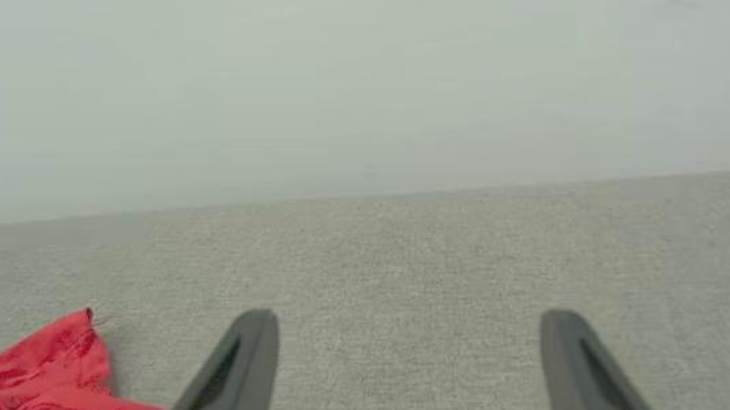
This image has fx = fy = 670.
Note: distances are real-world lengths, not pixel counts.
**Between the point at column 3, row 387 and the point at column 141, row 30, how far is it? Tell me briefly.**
Around 38.8 centimeters, point to point.

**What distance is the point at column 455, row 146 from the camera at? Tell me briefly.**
Estimated at 61.8 centimeters.

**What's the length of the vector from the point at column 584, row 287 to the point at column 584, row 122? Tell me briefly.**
~30.3 centimeters

